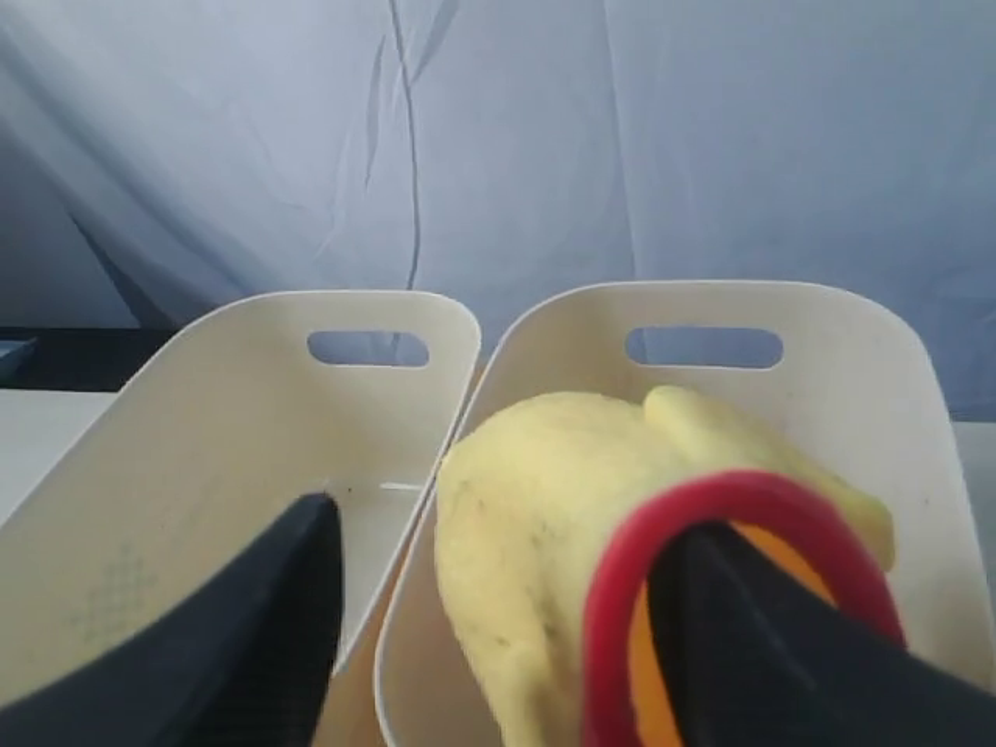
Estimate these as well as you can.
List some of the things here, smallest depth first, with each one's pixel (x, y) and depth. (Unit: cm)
red ring: [780, 506], 10.4 cm
beige plastic bin: [853, 385], 34.4 cm
beige plastic bin: [234, 419], 44.9 cm

